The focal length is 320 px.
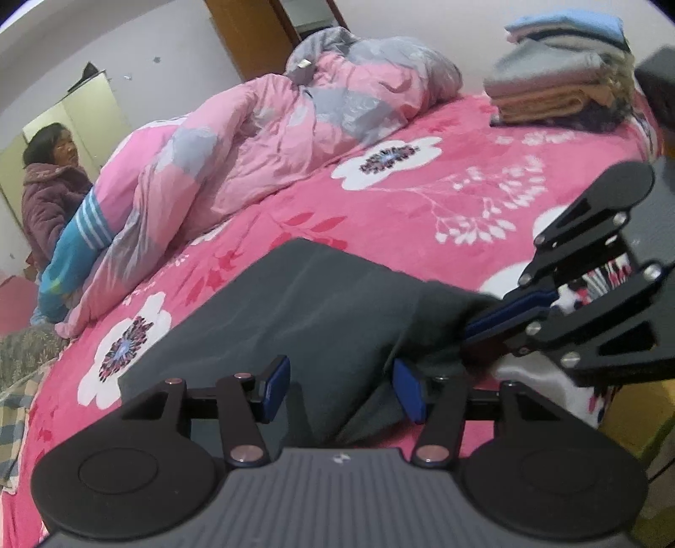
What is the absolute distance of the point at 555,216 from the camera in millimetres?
236

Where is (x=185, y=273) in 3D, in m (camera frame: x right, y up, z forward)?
(-0.301, 0.023, 0.563)

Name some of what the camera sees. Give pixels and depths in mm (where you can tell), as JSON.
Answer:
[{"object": "dark grey garment", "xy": [317, 304]}, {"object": "pink flowered bedsheet", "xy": [443, 211], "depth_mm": 335}]

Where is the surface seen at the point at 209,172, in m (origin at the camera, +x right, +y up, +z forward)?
(-0.331, 0.286, 0.711)

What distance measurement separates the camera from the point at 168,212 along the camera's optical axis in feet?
2.151

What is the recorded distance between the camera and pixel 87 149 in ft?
4.939

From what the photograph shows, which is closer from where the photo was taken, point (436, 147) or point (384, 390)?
point (384, 390)

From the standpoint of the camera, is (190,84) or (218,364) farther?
(190,84)

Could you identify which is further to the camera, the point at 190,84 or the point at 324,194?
the point at 190,84

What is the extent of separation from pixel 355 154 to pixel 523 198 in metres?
0.507

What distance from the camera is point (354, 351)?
171mm

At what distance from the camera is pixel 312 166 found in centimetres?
71.5

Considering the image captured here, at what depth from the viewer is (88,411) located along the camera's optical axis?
0.321 metres

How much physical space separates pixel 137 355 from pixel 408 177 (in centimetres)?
50.3

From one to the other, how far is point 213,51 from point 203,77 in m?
0.288

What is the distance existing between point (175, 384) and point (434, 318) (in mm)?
133

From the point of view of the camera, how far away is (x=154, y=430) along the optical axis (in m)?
0.060

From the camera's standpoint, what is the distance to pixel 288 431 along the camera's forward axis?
152 mm
